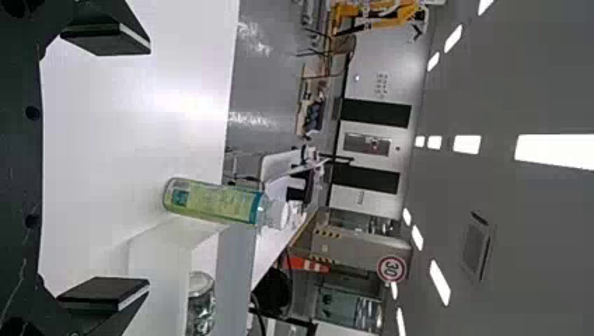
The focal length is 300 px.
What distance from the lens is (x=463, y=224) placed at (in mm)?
4555

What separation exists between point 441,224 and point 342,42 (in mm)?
3718

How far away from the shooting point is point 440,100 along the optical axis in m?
6.806

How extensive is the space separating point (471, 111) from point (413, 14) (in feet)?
7.126

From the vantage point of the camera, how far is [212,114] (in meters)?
0.550

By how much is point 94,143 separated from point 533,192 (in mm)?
3618

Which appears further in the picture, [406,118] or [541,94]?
[406,118]

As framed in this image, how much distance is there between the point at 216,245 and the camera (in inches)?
25.29

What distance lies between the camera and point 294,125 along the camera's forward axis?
4.743 meters

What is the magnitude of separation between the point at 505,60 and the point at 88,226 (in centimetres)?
495.8

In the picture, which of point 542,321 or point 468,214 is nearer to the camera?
point 542,321

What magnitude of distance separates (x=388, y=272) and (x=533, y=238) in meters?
2.348

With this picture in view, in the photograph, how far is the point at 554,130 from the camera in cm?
276.0

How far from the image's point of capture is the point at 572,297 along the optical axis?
2.242m

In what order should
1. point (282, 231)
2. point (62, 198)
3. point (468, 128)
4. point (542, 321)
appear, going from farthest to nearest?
point (468, 128) → point (542, 321) → point (282, 231) → point (62, 198)

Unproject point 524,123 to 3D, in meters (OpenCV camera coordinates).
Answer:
(2.480, -0.471, 3.278)

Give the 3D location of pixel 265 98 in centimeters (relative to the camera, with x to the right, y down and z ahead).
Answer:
(-35.3, -75.6, 335.6)

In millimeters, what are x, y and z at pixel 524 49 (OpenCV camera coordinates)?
(2693, -1393, 3557)

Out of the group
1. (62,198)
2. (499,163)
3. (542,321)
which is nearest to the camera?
(62,198)

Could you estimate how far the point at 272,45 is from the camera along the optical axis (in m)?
3.274

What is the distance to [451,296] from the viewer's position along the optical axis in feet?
14.910

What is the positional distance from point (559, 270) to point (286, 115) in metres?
3.265
